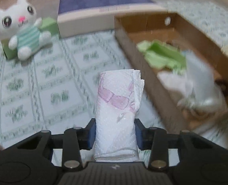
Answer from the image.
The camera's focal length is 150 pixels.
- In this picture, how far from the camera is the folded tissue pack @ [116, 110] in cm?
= 14.5
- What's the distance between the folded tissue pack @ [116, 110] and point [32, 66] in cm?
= 29.1
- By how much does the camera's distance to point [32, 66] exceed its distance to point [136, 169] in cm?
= 27.0
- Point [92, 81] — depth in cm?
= 30.0
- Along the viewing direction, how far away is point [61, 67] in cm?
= 32.8
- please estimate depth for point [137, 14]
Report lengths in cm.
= 37.1
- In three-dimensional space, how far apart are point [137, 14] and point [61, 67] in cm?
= 25.1
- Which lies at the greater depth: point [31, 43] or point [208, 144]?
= point [31, 43]
